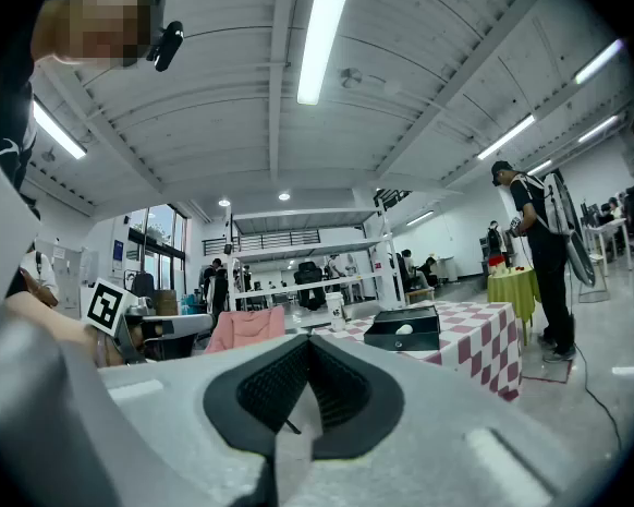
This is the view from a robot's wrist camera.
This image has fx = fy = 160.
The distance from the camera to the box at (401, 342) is 44.8 cm.
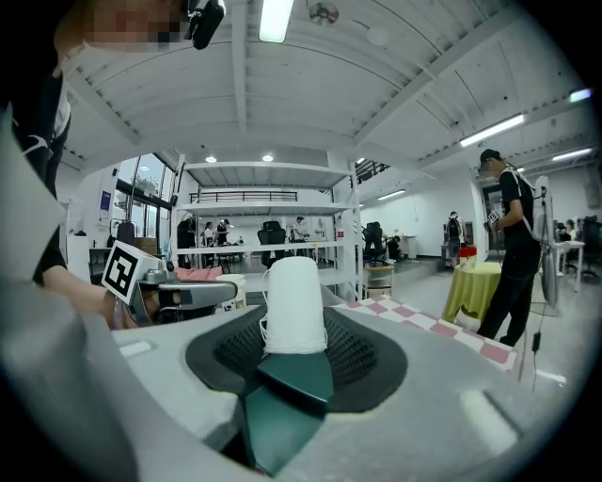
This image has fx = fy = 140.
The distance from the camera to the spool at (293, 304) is 8.4 cm.
